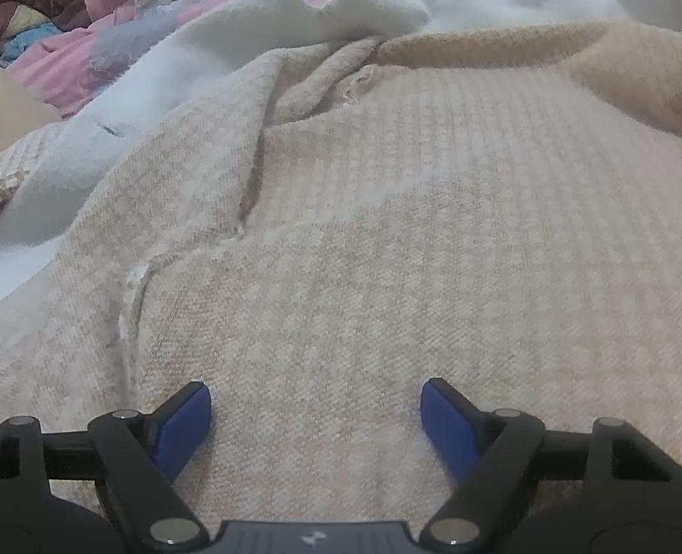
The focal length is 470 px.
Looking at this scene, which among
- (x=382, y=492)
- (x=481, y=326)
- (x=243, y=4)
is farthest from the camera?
(x=243, y=4)

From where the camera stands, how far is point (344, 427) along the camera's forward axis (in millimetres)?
141

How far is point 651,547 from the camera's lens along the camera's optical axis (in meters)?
0.05

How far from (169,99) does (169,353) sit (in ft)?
0.77

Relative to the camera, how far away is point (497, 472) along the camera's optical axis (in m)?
0.07

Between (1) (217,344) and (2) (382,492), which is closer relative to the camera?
(2) (382,492)

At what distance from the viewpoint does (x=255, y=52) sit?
1.191 feet

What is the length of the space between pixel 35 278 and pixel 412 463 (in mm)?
225

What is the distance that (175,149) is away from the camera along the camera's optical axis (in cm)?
26.1

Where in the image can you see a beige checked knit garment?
[433,221]

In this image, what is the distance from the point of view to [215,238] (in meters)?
0.23

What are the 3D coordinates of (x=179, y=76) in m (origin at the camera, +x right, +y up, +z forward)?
(-0.123, 0.157, 0.332)

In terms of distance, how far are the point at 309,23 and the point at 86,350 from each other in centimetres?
32.9

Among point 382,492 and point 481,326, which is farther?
point 481,326

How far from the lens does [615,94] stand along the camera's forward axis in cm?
29.3

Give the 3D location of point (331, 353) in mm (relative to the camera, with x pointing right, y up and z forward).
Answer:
(-3, -26, 163)

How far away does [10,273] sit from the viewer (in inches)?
9.36

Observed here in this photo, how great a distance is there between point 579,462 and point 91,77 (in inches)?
28.02
